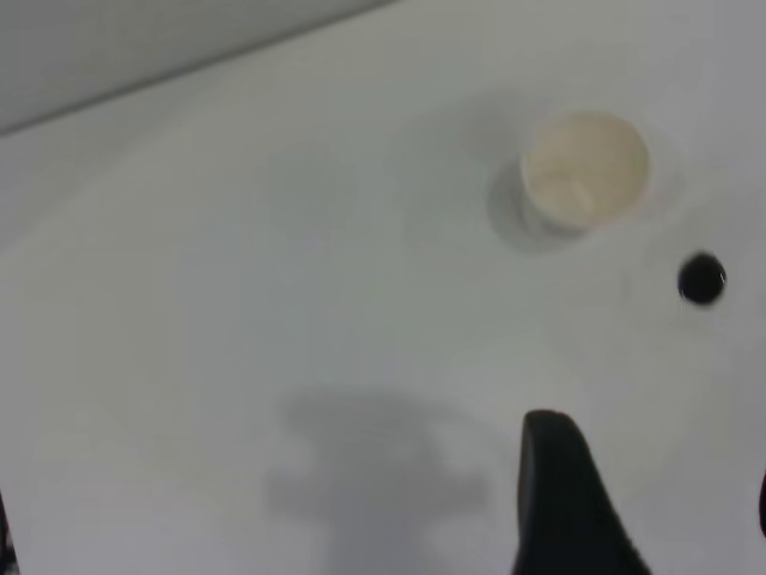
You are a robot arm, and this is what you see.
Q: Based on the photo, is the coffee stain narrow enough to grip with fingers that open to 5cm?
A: Yes
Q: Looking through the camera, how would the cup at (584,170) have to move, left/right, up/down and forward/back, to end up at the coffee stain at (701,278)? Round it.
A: 10cm to the right, 9cm down and 0cm forward
